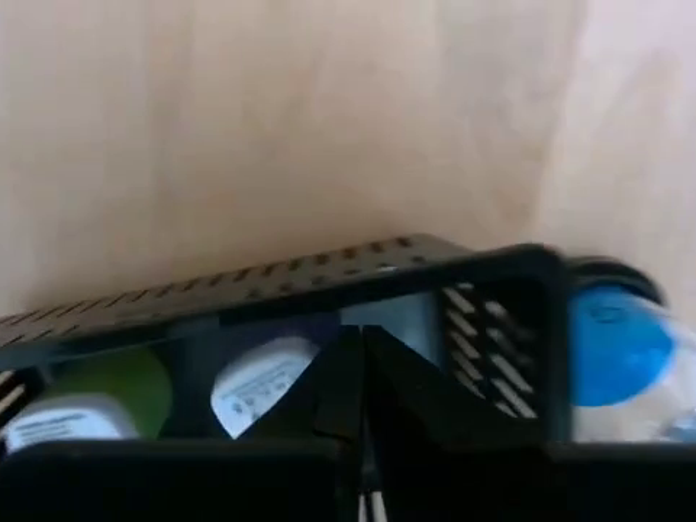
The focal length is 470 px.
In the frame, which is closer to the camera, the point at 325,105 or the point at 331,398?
the point at 331,398

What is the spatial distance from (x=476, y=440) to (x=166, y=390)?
0.342 ft

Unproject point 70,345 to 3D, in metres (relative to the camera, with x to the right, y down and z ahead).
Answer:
(-0.050, 0.015, 0.080)

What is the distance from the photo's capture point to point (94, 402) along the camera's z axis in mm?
108

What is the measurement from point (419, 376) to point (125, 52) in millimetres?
101

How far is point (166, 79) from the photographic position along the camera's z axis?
11.4cm

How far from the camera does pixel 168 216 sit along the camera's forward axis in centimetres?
12.8

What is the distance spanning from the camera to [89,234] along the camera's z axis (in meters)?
0.13

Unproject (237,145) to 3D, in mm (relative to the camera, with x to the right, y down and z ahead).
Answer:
(-29, -30, 122)

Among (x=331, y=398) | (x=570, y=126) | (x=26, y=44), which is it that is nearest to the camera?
(x=331, y=398)

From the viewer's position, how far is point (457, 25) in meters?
0.12

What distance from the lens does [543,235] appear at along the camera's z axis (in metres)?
0.14

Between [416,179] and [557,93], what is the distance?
0.134 feet

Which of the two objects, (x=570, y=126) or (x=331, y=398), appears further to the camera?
(x=570, y=126)

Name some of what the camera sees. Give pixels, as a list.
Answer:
- black tray (284, 311)

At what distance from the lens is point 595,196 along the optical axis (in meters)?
0.13

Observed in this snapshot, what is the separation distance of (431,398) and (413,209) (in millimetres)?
70

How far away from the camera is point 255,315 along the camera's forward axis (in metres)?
0.08
